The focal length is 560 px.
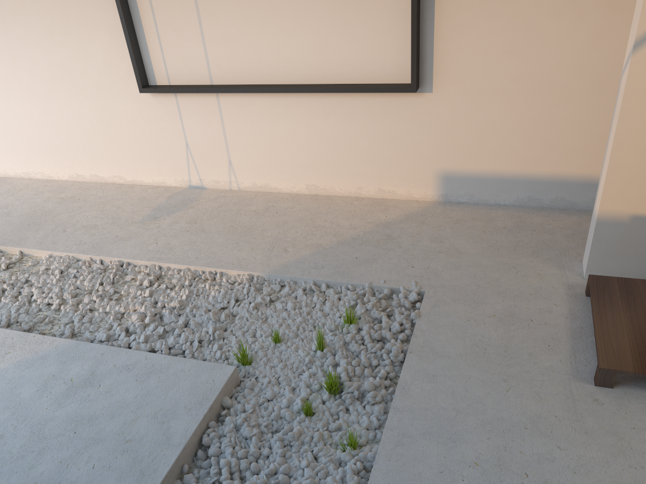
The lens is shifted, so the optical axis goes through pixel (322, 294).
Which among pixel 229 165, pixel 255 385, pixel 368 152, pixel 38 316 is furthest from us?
pixel 229 165

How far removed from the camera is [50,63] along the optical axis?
4139mm

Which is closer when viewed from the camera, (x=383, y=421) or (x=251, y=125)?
(x=383, y=421)

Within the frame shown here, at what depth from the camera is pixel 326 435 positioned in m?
2.21

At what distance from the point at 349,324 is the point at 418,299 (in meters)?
0.43

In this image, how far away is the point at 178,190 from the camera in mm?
4350

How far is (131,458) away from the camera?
210 centimetres

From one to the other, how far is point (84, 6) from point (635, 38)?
11.2 feet

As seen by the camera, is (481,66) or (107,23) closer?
(481,66)

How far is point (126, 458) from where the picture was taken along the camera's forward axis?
6.89 ft

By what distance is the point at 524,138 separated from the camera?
3.39 meters

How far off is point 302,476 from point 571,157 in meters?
2.54

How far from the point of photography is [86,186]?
15.0 ft

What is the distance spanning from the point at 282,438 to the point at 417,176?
221cm

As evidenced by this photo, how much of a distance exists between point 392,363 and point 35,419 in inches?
60.8

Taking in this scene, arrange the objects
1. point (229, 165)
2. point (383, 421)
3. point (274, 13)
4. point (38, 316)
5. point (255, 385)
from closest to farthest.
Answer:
point (383, 421), point (255, 385), point (38, 316), point (274, 13), point (229, 165)

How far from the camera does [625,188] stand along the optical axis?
2.59 m

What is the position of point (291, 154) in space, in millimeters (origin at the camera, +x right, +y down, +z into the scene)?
(-221, -992, 3945)

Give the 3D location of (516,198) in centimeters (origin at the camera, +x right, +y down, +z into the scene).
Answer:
(126, -62, 362)

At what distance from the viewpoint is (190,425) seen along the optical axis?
221 centimetres

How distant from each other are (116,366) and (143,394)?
27cm

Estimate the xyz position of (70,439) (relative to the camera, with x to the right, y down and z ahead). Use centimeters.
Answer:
(-100, 57, 220)

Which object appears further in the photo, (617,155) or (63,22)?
(63,22)
